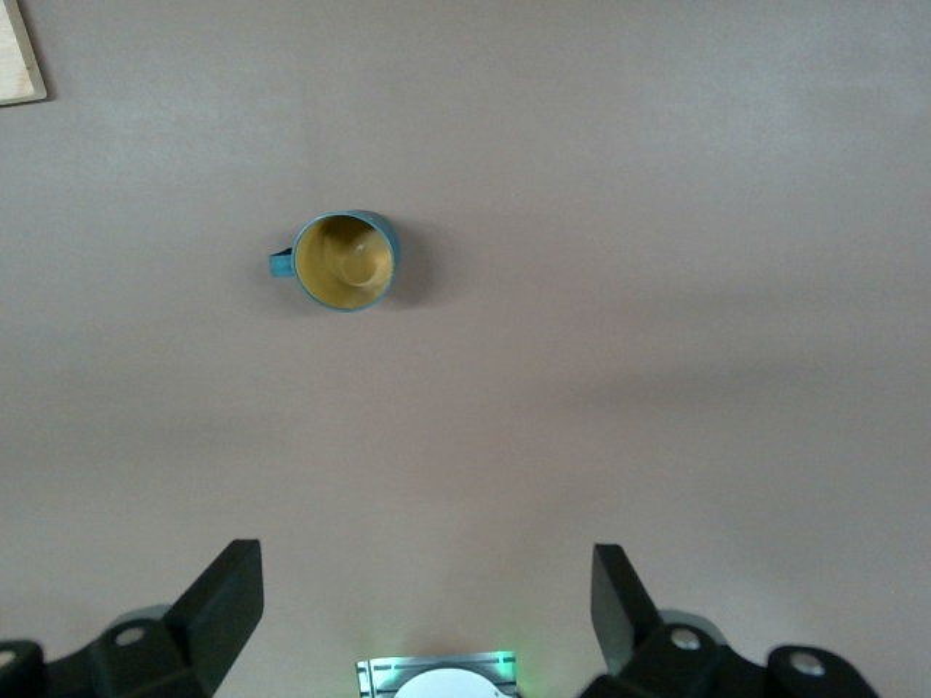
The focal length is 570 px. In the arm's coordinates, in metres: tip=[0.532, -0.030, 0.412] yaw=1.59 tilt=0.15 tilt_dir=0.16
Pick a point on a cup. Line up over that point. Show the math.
Cup: at (345, 262)
Going straight down, the gripper lands at: (445, 304)
Offset right in the picture: about -0.096 m
Offset up in the picture: about 0.043 m
Picture right, in the arm's axes = (cos(yaw), sin(yaw)) = (cos(1.59), sin(1.59)) = (-0.019, 1.000)
Picture up, in the arm's axes = (-sin(yaw), cos(yaw)) = (-1.000, -0.019)
Move = offset right * picture right + offset up * picture up = -0.096 * (-0.019, 1.000) + 0.043 * (-1.000, -0.019) = (-0.041, -0.097) m
Goal = tip + move = (0.532, -0.030) + (-0.041, -0.097) = (0.491, -0.127) m
Length of the move = sqrt((-0.041)^2 + (-0.097)^2) = 0.105 m
Lined up to begin with (within 0.02 m)? 0.105 >= 0.02, so no
